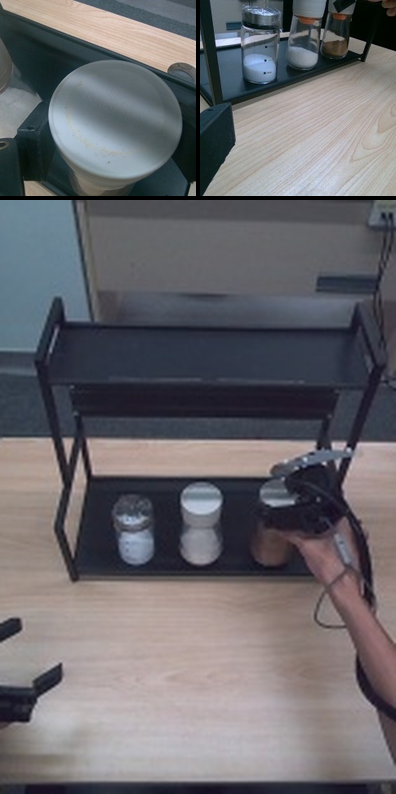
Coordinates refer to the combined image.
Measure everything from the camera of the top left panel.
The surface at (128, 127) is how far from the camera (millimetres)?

Close to 84 millimetres.

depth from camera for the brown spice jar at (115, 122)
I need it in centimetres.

Its depth is about 8.6 centimetres.

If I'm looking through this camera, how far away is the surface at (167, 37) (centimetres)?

Estimated at 40.7 centimetres.

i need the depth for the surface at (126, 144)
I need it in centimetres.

Around 8.0 centimetres.

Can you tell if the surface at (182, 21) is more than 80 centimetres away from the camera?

yep

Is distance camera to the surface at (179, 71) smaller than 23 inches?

yep

